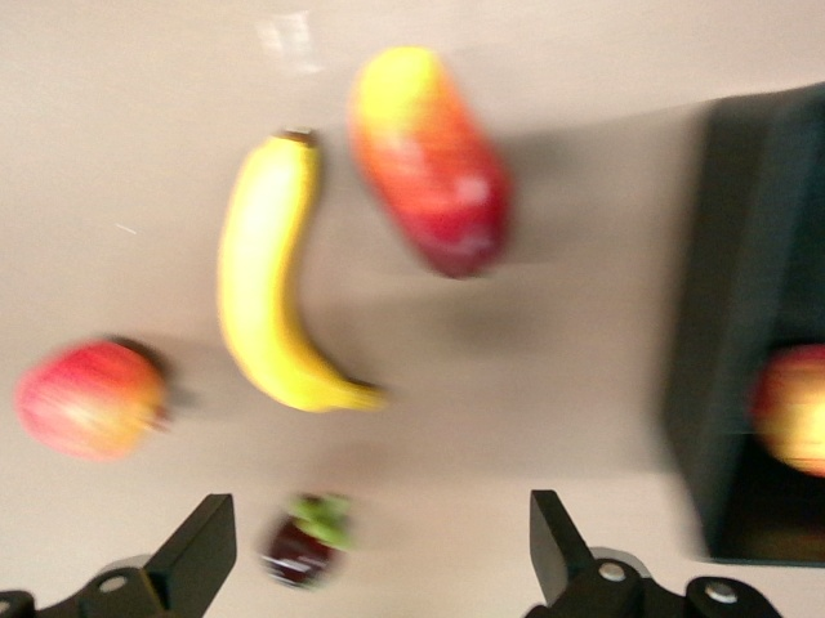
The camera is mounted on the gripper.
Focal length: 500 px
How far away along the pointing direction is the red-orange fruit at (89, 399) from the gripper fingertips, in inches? about 5.9 inches
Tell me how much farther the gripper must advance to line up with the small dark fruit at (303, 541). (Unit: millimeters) about 206 millimeters
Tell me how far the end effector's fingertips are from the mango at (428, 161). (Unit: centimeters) about 15.5 centimeters
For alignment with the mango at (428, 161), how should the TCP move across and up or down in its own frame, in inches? 0.6 inches to the right; 5.1 inches up
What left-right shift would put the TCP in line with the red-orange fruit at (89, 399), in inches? 7.8 inches to the left
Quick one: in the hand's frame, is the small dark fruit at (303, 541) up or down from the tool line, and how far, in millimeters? 130 millimeters down
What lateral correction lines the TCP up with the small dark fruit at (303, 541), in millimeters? 77 millimeters to the left
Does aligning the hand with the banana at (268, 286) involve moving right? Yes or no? no
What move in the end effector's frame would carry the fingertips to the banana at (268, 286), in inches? 3.1 inches to the left; 2.6 inches up; 5.5 inches forward
